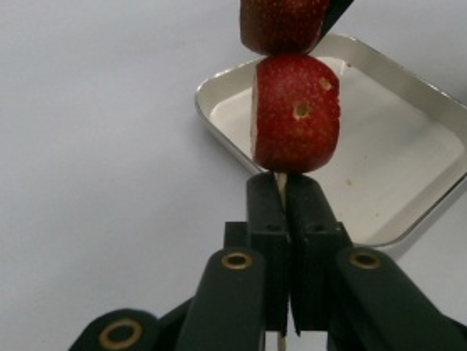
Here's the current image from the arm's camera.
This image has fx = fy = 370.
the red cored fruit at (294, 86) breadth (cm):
2.2
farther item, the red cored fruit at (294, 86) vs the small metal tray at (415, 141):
small metal tray
